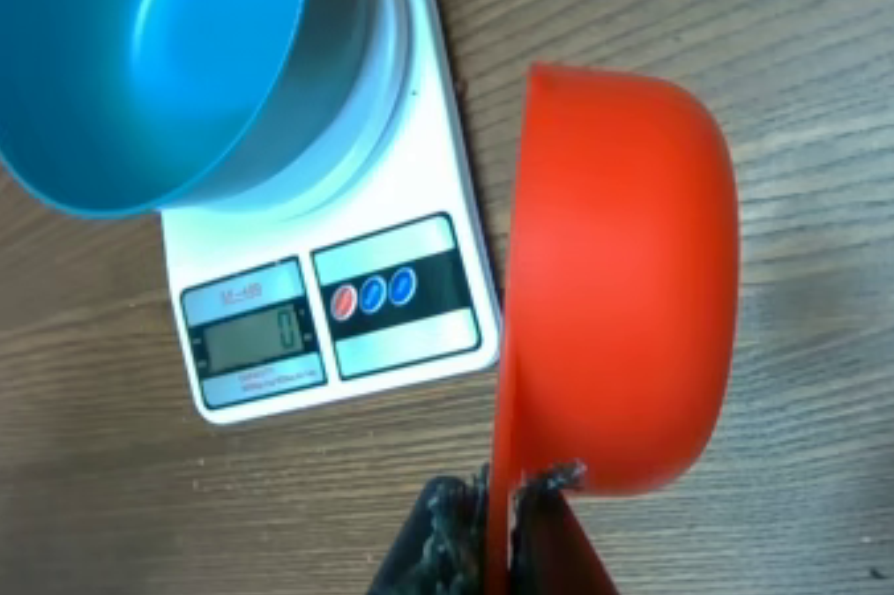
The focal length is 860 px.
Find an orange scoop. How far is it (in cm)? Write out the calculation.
Pixel: (622, 228)
Edge pixels: (501, 374), (723, 393)
Size in the image = √((723 − 501)² + (393 − 374)²) = 223 px
True size ≈ 2.8 cm
Distance = focal length × true size ÷ size in the image = 860 × 2.8 ÷ 223 = 10.8 cm
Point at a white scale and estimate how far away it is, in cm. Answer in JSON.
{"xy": [329, 268], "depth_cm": 35.6}
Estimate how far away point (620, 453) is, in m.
0.103
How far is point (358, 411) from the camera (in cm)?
36.7
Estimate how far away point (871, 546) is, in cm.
28.3
